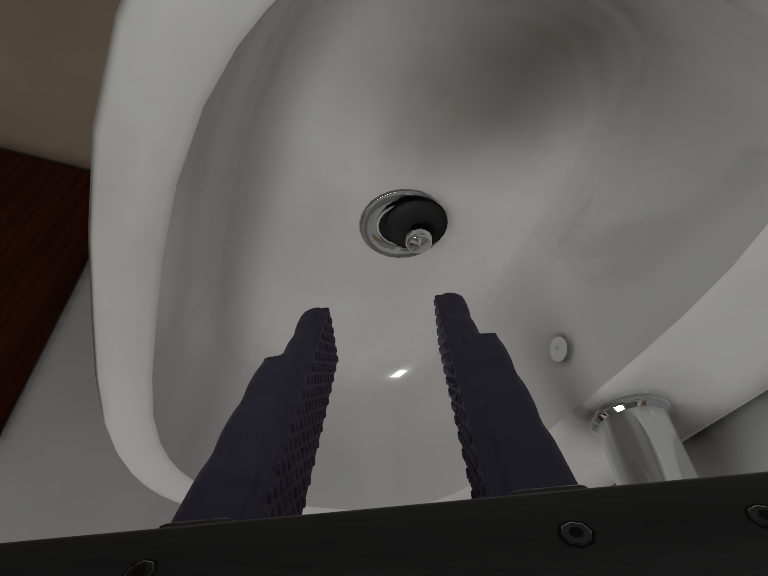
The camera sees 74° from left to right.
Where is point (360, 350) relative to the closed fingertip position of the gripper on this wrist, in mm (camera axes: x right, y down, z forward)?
(-23, 44, 288)

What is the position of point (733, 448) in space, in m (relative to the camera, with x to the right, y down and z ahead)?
(0.236, 0.108, 0.344)

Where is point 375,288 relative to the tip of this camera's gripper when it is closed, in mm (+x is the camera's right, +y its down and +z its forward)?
(-8, -16, 233)

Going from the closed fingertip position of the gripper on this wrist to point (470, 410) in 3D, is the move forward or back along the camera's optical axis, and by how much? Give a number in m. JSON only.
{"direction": "back", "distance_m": 0.089}

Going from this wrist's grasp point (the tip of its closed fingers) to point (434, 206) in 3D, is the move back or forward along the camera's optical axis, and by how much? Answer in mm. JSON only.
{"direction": "forward", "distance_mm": 166}

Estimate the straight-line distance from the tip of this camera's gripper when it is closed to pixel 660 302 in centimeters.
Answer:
17.5

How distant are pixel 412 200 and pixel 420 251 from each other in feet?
0.12

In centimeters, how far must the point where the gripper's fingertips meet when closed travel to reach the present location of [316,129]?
17.3

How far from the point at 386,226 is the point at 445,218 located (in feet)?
0.15

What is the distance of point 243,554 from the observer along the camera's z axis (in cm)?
7.0

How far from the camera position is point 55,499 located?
72.4cm

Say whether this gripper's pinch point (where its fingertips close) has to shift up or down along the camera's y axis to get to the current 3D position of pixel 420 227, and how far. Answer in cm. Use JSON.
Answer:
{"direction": "up", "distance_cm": 6.1}

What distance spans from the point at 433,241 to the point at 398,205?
44 millimetres

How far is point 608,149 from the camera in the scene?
0.33 metres

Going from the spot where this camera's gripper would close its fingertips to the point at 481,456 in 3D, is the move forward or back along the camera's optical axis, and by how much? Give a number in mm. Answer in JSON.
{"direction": "back", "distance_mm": 106}

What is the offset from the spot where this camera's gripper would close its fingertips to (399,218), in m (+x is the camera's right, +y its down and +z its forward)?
(0.011, -0.068, 0.170)

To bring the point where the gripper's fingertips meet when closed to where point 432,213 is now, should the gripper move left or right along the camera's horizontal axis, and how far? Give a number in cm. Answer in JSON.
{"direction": "right", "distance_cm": 3.5}

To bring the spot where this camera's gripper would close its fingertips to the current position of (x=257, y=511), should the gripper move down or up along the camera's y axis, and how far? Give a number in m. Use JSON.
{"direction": "down", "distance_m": 0.025}

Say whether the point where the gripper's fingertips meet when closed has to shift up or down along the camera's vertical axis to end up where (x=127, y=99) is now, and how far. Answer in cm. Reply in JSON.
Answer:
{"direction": "up", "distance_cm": 7.8}

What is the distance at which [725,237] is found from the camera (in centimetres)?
24.9
